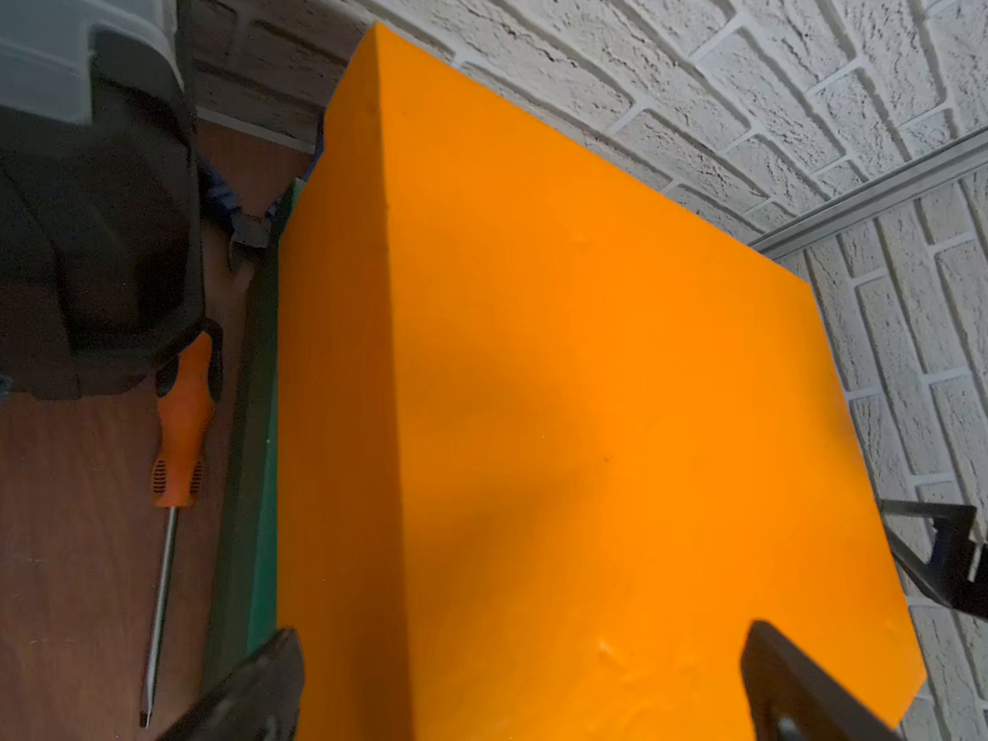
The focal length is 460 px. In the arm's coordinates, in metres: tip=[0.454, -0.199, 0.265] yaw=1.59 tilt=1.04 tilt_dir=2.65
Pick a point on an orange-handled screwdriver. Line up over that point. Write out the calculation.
Orange-handled screwdriver: pixel (190, 379)
Spot straight below the gripper: (457, 624)
Offset right in the image ≈ -0.060 m
Offset up in the image ≈ 0.104 m
Image right, in the arm's axes = (cos(yaw), sin(yaw)) = (cos(1.59), sin(1.59)) = (-0.019, 1.000)
Image up, in the arm's axes = (-sin(yaw), cos(yaw)) = (-1.000, -0.019)
Move = offset right × image right + offset up × image up = -0.060 × (-0.019, 1.000) + 0.104 × (-1.000, -0.019) = (-0.103, -0.062) m
New position = tip + move = (0.454, -0.199) + (-0.103, -0.062) = (0.351, -0.261) m
Distance to move = √((-0.103)² + (-0.062)²) = 0.120 m
Lined up to begin with (within 0.02 m)? 0.120 ≥ 0.02, so no
